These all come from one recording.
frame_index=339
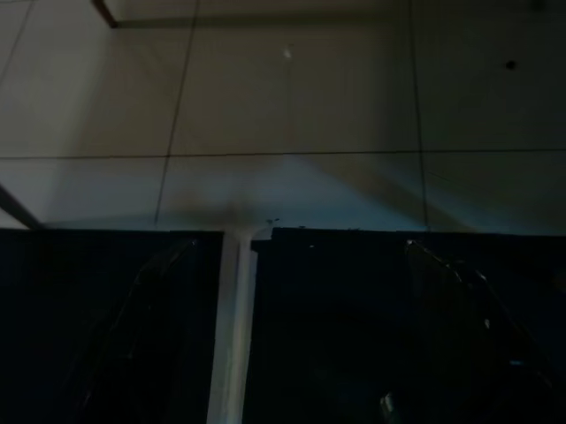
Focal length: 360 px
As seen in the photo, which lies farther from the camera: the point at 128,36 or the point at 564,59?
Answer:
the point at 128,36
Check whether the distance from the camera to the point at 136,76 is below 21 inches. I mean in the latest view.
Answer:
no
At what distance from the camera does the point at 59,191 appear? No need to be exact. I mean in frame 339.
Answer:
33 inches
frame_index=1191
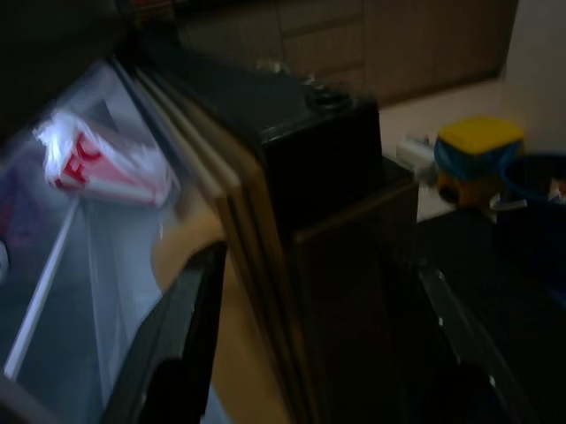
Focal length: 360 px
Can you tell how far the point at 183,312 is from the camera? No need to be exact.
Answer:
3 inches
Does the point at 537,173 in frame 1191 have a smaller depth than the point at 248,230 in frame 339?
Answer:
no
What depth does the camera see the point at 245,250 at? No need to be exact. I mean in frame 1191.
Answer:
4 inches
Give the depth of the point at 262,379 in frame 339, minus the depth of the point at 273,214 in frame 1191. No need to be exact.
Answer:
22 inches
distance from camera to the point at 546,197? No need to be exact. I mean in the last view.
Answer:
39 inches
